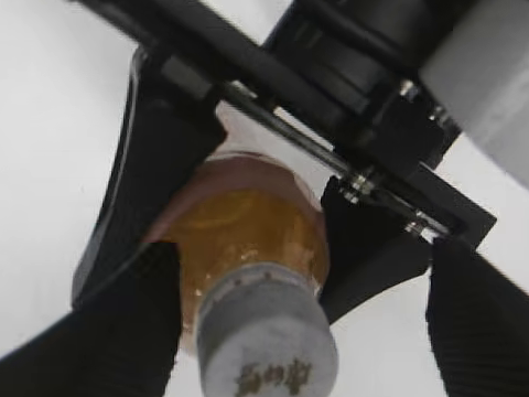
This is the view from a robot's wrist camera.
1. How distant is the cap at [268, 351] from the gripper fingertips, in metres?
0.022 metres.
